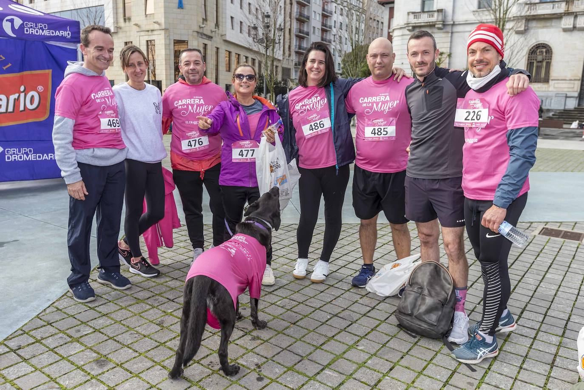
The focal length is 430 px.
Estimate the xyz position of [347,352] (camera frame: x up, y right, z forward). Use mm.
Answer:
(-1143, 403, 3104)

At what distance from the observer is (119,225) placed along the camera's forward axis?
4.16 m

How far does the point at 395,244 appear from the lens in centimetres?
421

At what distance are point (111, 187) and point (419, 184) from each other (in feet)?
8.98

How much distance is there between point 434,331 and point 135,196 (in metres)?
2.99

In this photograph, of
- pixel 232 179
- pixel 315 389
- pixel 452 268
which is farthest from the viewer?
pixel 232 179

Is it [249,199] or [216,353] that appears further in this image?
[249,199]

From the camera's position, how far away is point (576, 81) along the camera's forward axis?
104 feet

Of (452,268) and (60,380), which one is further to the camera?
(452,268)

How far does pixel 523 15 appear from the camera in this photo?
1268 inches

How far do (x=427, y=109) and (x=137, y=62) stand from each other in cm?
272

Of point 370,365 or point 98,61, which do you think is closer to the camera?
point 370,365

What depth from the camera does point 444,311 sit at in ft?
10.7

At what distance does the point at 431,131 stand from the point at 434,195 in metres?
0.50

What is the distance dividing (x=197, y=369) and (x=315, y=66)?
2.81 meters

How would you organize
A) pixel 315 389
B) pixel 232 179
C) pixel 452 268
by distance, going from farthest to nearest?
pixel 232 179 → pixel 452 268 → pixel 315 389

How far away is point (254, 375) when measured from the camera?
110 inches

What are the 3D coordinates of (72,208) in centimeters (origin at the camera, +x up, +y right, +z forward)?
(-12, -195, 381)

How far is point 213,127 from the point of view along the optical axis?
401cm

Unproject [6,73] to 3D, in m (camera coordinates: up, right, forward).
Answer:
(2.01, -4.73, 7.07)

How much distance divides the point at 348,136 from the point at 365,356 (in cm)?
210

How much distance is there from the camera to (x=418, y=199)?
11.5ft

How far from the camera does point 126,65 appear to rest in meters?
4.10
